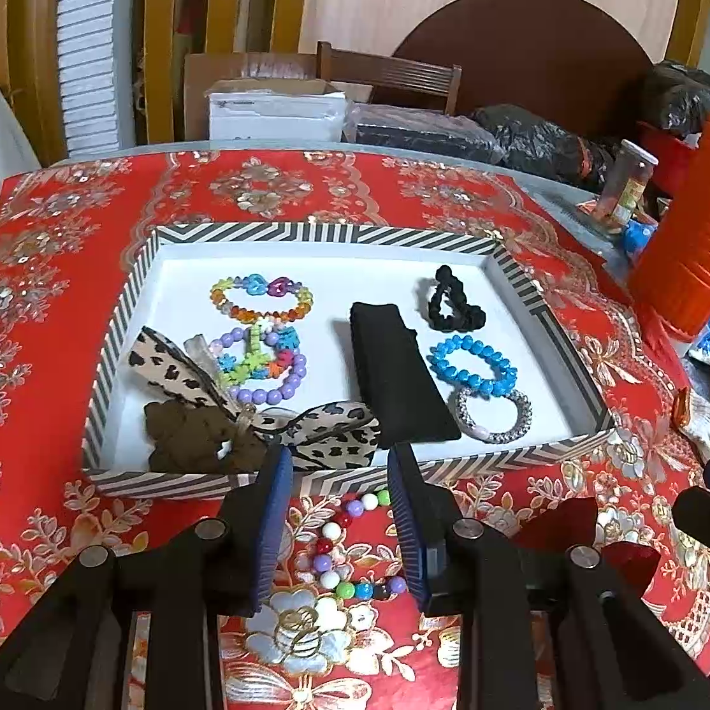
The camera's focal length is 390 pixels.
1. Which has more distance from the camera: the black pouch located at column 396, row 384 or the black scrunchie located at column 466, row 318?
black scrunchie
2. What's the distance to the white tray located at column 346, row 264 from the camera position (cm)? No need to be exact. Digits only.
35
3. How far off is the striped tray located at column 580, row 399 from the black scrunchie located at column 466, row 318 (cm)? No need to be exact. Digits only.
11
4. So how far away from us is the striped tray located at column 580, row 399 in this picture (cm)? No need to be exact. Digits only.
26
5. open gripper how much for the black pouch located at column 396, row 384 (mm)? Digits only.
43
